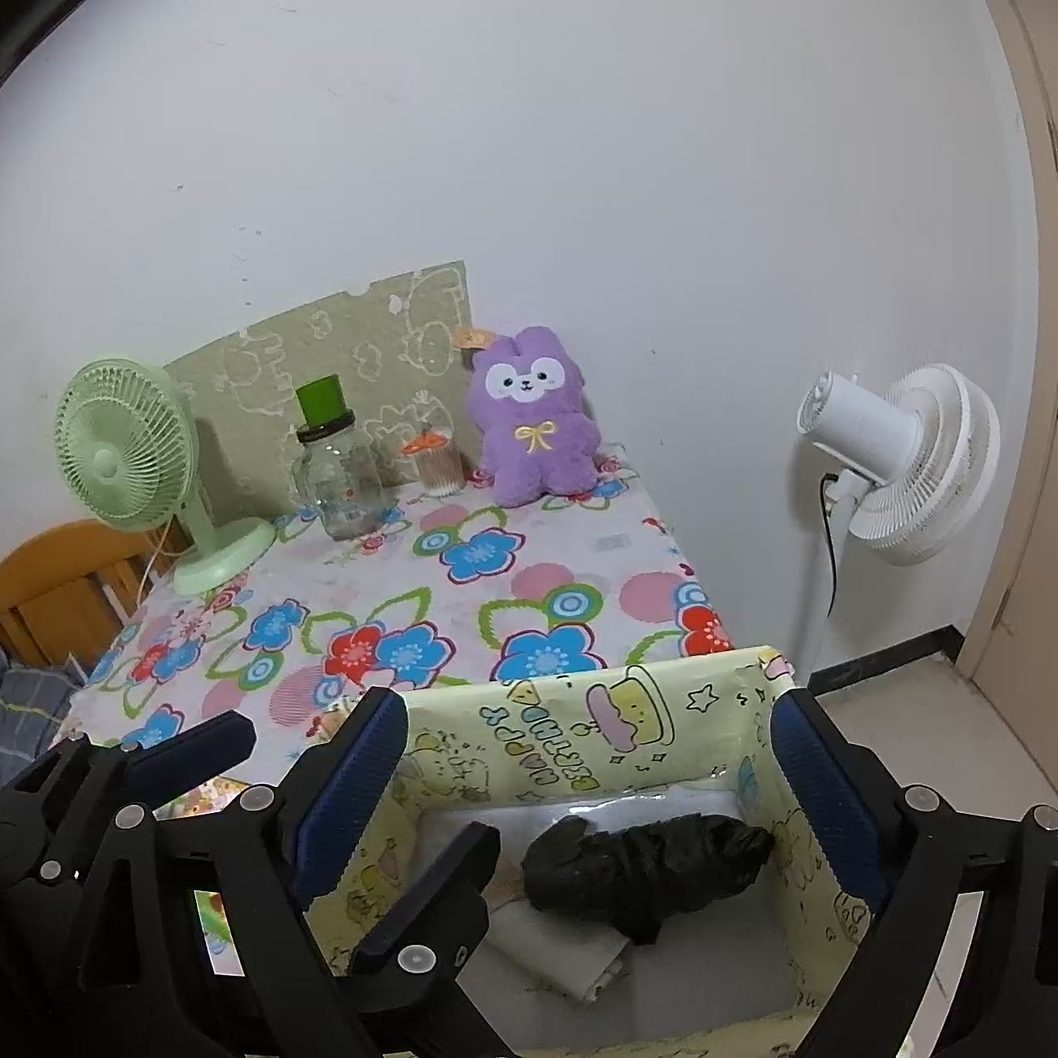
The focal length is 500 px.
> If a curtain were drawn across the photo starting from the left edge, would the white floor fan located at x=919, y=449 be hidden before the centre is?
no
> Suppose someone pokes the white floor fan located at x=919, y=449 so it slides right in the picture; does it go toward the centre or away from the centre of the frame?
away from the centre
